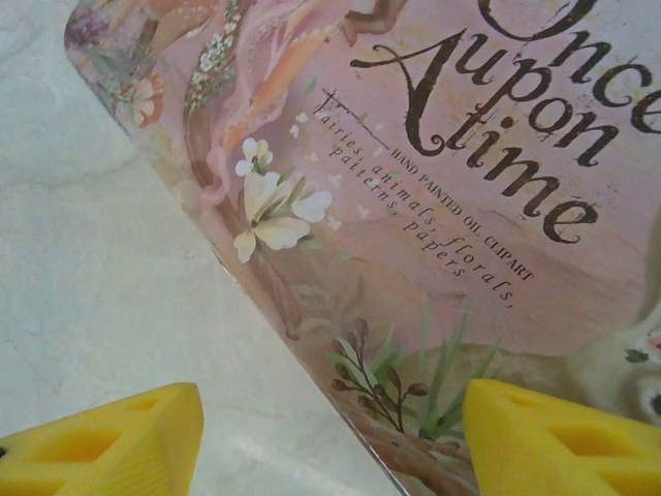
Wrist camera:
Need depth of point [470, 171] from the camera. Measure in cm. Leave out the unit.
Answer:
9.6
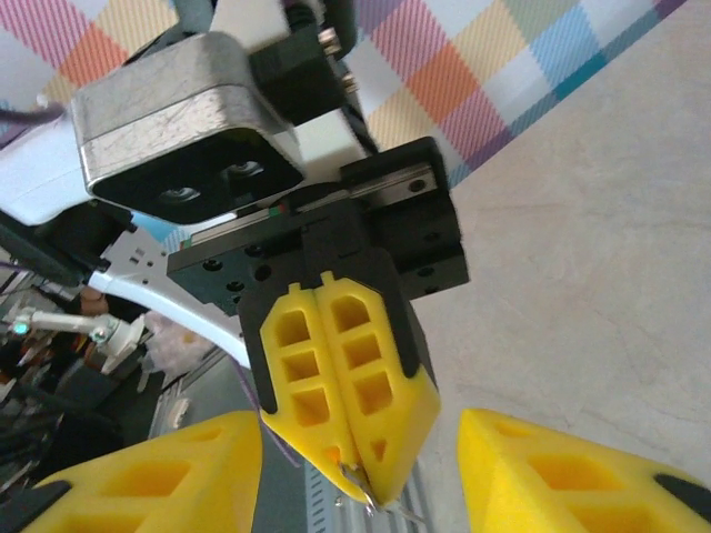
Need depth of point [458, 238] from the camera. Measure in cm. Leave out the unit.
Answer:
16.6
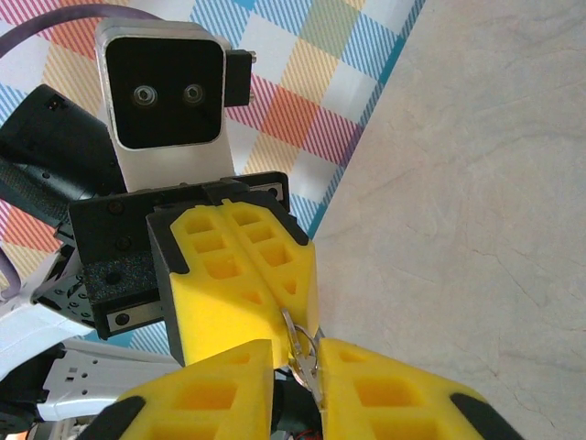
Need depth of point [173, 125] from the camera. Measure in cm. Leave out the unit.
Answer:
14.5
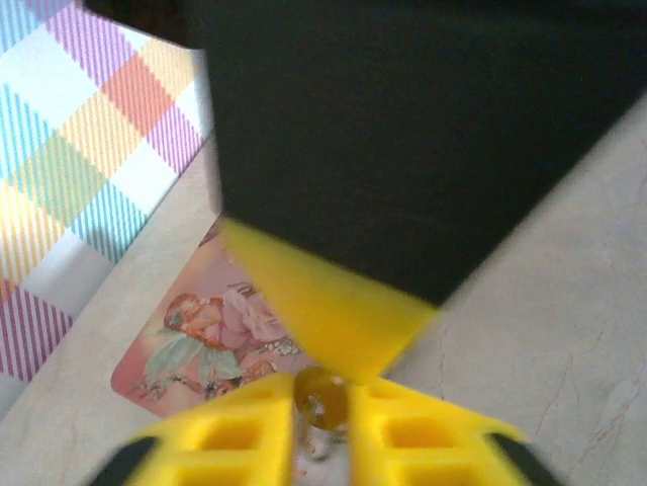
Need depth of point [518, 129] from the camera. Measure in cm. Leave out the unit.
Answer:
3.7
